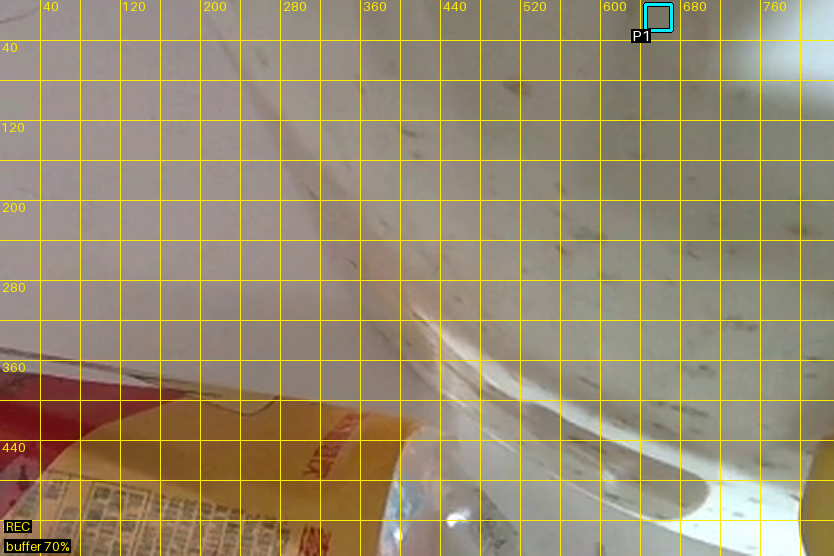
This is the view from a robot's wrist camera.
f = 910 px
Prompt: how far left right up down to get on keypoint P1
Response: right 1.8 cm; up 5.4 cm

